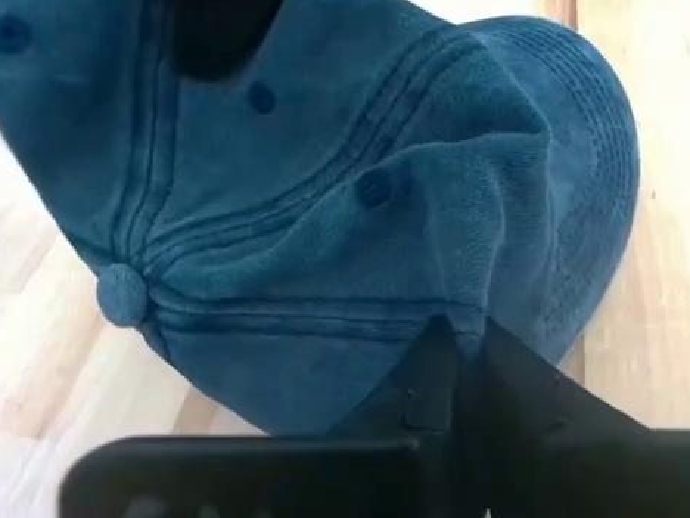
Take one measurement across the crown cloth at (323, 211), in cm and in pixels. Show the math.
Actual size: about 16.1 cm
Opposite edges: (50, 211), (631, 211)
Size in pixels = 631 - 50 = 581 px
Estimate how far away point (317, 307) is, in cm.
11.3
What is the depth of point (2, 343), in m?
0.19
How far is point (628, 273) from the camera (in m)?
0.18
